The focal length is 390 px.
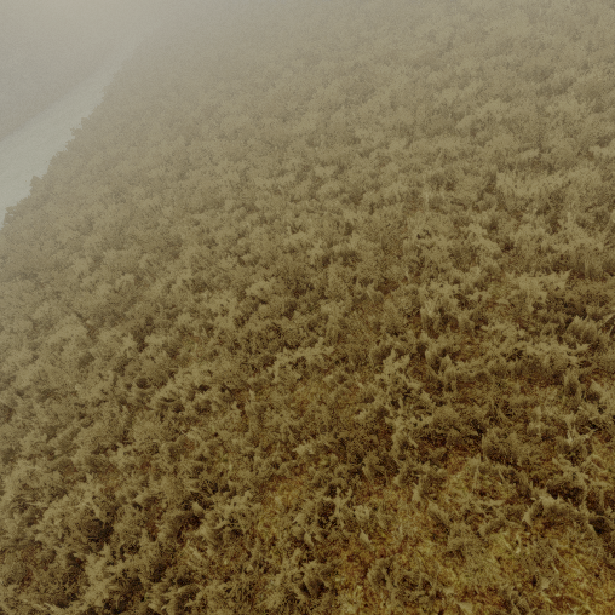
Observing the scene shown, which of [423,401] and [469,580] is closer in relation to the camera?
[469,580]

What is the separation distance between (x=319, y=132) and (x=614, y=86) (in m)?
6.46

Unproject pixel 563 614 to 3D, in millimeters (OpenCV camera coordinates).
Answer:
(2187, 2630, 3654)

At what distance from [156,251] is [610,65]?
1082 cm

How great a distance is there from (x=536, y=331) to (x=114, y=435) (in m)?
6.35

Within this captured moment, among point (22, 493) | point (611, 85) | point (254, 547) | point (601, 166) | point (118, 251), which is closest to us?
point (254, 547)

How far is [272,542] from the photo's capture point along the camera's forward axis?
4.65 meters

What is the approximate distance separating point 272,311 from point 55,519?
13.7 feet

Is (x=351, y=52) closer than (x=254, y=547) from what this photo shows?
No

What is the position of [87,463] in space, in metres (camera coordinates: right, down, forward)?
(-3.41, 2.39, 5.91)

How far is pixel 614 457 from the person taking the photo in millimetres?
4270

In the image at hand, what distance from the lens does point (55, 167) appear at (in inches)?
657

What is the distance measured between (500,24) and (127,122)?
15432 millimetres

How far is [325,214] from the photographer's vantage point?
26.5 feet

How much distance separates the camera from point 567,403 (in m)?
4.72

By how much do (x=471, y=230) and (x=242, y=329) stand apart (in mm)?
4142

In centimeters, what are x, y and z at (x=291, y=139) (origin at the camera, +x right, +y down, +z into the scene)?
(-50, -482, 1081)

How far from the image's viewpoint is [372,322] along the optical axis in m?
6.08

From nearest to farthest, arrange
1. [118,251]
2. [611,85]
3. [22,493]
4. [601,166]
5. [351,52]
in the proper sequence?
1. [22,493]
2. [601,166]
3. [611,85]
4. [118,251]
5. [351,52]

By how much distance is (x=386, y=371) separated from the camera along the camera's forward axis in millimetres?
4992

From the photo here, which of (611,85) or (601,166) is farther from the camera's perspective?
(611,85)

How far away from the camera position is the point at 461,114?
30.3 ft

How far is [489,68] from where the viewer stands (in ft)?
32.7
